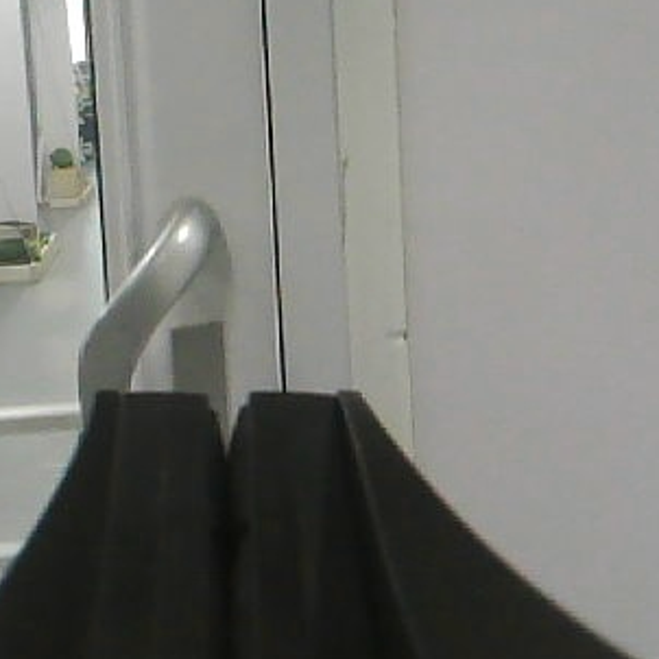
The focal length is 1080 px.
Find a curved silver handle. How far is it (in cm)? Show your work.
Pixel: (160, 284)
Edge pixels: (81, 401), (206, 206)
Size in pixels = sqrt((206 - 81)^2 + (401 - 206)^2) = 232 px
True size: about 10.4 cm
Distance from the camera = focal length * true size / size in pixels = 1080 * 10.4 / 232 = 48.4 cm
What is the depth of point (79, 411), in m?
0.52
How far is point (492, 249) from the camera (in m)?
0.53
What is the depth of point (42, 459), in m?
0.53
